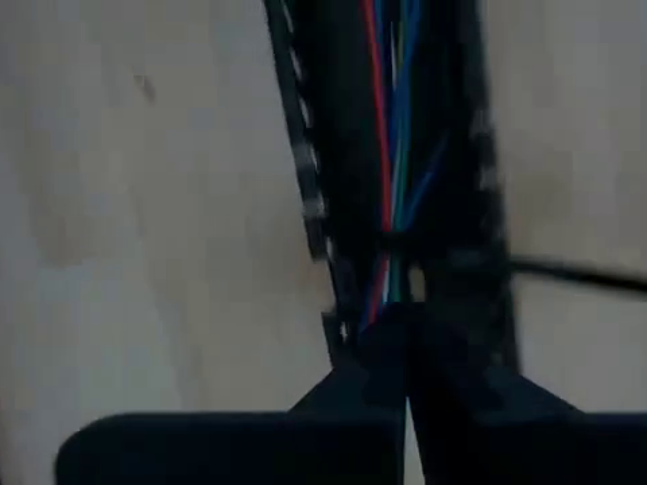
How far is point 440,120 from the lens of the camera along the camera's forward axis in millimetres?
142

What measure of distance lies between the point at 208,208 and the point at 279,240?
29 mm

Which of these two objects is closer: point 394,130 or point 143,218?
point 394,130

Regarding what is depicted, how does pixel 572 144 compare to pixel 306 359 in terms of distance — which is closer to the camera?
pixel 572 144

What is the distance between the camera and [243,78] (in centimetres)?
15.8

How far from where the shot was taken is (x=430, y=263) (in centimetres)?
14.9

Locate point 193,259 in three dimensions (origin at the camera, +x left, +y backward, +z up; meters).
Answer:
(0.049, -0.172, -0.006)

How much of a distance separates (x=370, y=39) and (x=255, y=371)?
0.423 ft

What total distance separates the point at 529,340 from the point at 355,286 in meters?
0.069

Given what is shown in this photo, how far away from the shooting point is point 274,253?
167 millimetres

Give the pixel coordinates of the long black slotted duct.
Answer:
[387, 123]

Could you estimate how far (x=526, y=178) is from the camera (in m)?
0.148

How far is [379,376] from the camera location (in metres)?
0.067

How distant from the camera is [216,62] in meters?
0.159

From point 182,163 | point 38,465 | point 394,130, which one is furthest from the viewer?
point 38,465

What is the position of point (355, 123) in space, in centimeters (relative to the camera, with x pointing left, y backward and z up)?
(-1.1, -14.8, 4.0)

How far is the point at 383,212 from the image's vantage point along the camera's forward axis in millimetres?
147

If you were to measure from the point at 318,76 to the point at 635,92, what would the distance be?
0.107 meters
